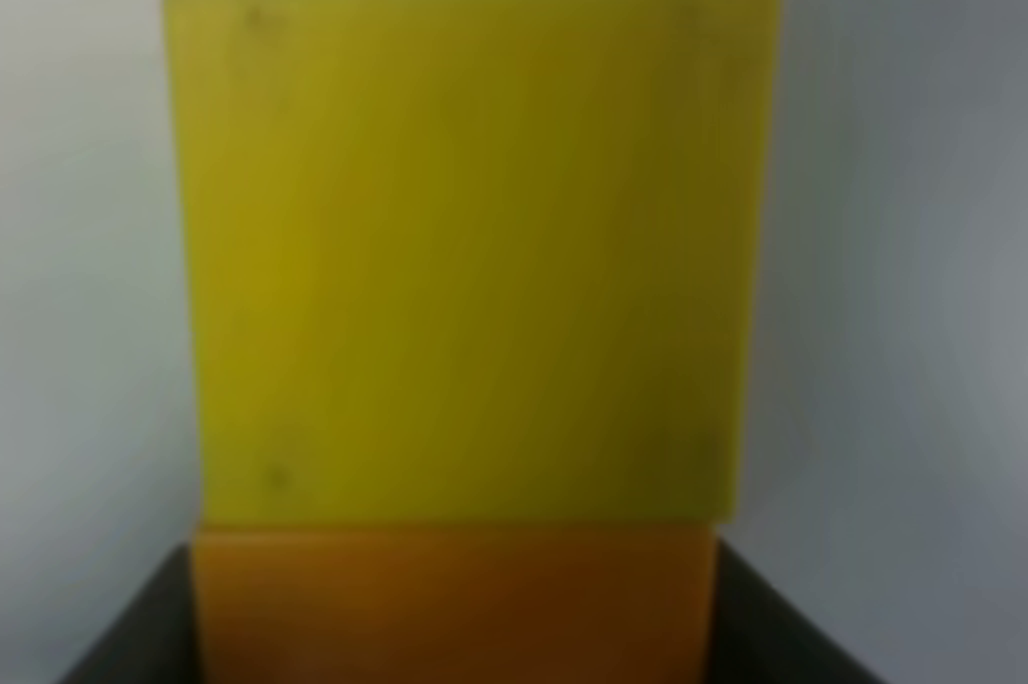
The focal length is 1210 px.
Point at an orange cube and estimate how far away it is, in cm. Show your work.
Position in the image: (449, 649)
Edge pixels: (201, 652), (705, 652)
Apparent size = 705 - 201 = 504 px
Actual size ~ 4.4 cm
Depth = focal length * actual size / apparent size = 1210 * 4.4 / 504 = 10.6 cm
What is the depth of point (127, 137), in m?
0.121
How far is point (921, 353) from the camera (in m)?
0.132
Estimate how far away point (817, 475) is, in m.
0.137
